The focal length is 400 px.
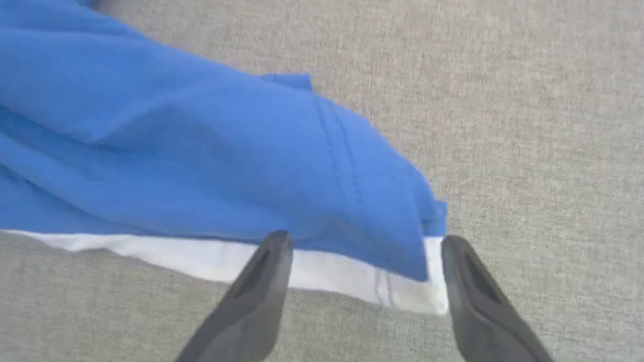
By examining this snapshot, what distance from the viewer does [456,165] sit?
0.510 ft

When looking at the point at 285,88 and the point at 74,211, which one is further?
the point at 74,211

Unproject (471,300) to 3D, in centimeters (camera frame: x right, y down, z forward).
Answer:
(3.2, 2.6, 8.3)

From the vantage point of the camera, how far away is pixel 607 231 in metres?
0.140

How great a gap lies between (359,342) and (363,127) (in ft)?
0.259

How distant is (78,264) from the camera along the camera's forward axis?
6.68 inches

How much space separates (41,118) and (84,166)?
22 millimetres

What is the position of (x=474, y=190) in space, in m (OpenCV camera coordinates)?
(0.059, 0.004, 0.151)

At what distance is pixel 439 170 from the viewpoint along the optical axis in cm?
15.6

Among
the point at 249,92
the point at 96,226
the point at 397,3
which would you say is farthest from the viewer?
the point at 397,3

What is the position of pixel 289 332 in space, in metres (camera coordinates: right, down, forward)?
(-0.012, 0.057, 0.148)

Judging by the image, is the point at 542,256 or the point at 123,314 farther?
the point at 123,314

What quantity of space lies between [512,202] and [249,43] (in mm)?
132

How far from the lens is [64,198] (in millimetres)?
147

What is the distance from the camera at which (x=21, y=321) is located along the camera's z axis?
0.553 feet

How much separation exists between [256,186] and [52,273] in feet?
0.355

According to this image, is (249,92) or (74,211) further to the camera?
(74,211)

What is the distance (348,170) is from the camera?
11.5 cm

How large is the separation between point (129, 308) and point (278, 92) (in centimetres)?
10.6

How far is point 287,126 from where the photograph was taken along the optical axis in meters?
0.122

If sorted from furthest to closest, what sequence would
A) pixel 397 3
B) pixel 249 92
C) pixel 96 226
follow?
1. pixel 397 3
2. pixel 96 226
3. pixel 249 92

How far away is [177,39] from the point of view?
19.4cm
